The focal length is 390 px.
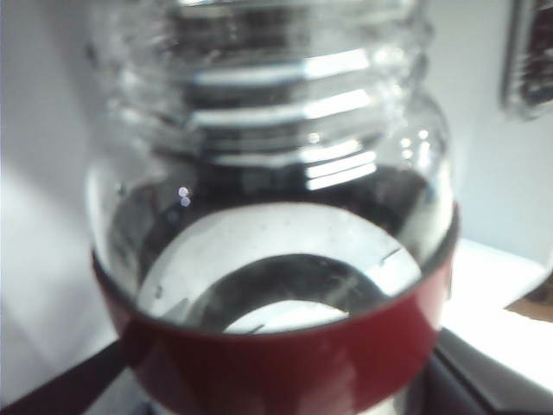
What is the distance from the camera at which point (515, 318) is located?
0.230 meters

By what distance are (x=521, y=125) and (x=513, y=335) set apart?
0.381 feet

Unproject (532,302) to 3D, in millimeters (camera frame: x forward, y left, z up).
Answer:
(237, -150, -56)

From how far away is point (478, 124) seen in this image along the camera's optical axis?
231 mm

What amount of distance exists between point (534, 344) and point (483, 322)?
2.8 centimetres

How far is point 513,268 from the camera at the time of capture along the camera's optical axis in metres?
0.233

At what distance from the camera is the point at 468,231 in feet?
0.845

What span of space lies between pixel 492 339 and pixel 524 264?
0.163 ft

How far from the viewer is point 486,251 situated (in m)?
0.245

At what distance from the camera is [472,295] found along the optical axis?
0.739 feet

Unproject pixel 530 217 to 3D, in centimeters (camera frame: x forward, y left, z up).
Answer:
(22.3, -13.9, -0.5)

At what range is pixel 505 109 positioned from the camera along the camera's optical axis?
0.707ft

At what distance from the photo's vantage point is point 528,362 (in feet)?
0.687

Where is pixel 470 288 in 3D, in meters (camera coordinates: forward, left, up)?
(0.228, -0.108, -0.046)

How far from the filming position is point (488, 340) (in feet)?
0.723
